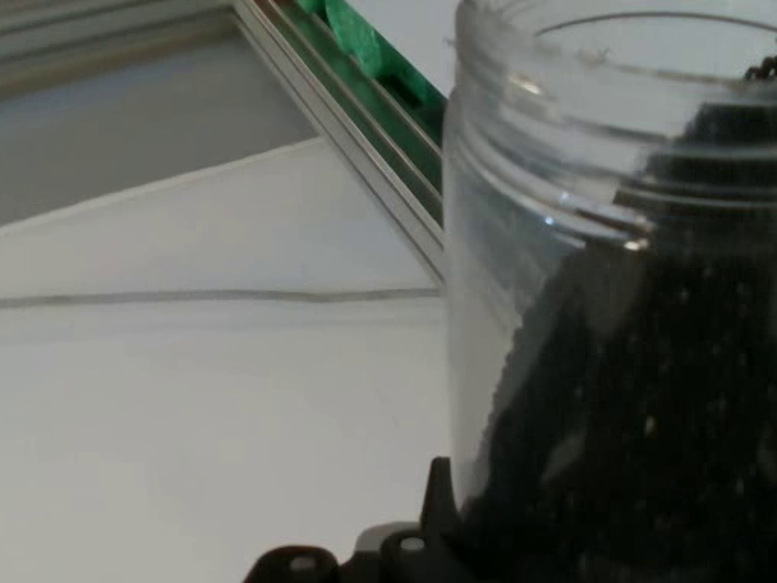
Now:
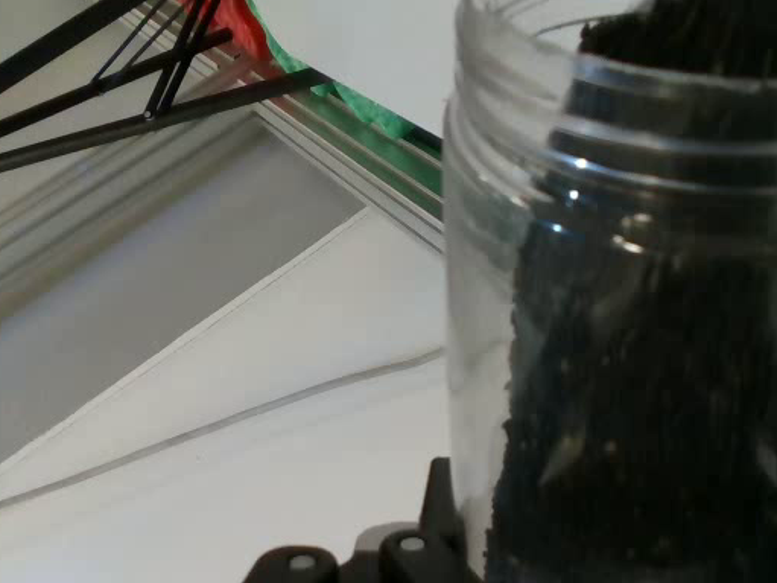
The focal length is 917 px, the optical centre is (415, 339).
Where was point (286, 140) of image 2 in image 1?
[255, 45]
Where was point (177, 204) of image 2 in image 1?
[121, 71]
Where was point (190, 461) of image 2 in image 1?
[60, 328]
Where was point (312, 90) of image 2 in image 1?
[298, 0]
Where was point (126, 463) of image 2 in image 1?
out of view
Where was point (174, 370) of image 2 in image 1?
[69, 232]
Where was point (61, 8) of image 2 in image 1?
out of view
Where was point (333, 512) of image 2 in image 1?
[198, 420]
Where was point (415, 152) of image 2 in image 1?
[387, 100]
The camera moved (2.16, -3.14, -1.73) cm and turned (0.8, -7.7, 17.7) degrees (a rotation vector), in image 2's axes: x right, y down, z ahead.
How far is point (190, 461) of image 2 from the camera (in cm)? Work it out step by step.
Same point in image 1: (60, 328)
Lens distortion: small
Corrected for the turn = (60, 328) rotated by (-0.8, 7.7, -17.7) degrees = (208, 427)
Parallax in y = 427 - 461 = -34 px
Pixels from centre = 427 - 339 = 88 px
Depth = (focal length * move down - pixels from centre * move ahead) / parallax = (917 * (-3.14) - 88 * (-1.73)) / (-34) = (-2879.38 - (-152.24)) / (-34) = -2727.14 / (-34) = 80.2 cm
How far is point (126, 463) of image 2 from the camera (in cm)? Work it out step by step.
Same point in image 1: out of view, so can't triangulate
Depth: about 81.3 cm
